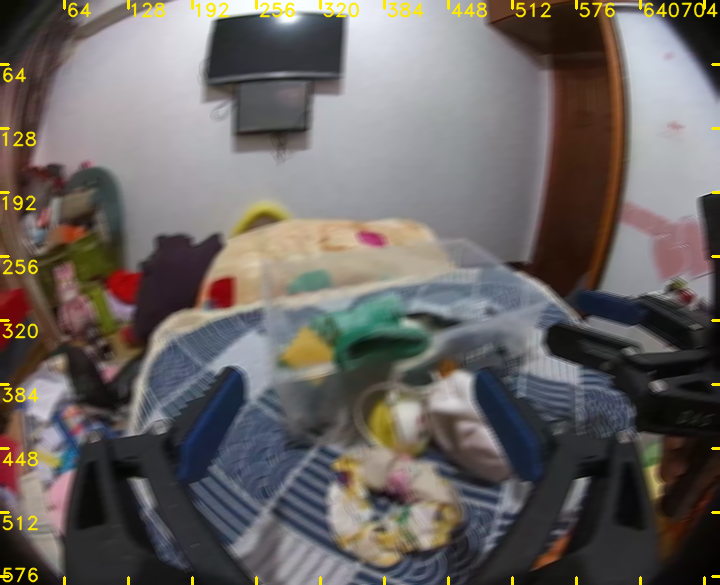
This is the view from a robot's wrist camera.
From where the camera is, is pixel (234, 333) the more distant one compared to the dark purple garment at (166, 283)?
no
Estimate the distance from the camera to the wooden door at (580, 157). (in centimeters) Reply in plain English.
About 140.9 cm.
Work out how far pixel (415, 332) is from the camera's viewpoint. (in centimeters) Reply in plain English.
Somewhere near 16.7 cm.
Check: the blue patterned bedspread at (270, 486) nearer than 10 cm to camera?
no
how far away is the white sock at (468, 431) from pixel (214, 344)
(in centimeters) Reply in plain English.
Around 27.2 cm, point to point.
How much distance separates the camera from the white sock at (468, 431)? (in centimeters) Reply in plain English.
About 15.0 cm from the camera.
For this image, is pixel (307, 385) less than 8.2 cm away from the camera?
no
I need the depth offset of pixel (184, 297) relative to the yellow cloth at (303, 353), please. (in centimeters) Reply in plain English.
Pixel (184, 297) sits 40.1 cm further back.
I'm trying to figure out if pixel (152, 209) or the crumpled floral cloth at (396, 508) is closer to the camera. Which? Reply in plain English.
Should be the crumpled floral cloth at (396, 508).
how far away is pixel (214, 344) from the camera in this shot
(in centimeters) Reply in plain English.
About 28.3 cm.
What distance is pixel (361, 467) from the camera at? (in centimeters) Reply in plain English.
Looks like 15.4 cm.
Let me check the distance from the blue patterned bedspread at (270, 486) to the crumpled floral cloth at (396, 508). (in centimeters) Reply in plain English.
About 9.1 cm apart.
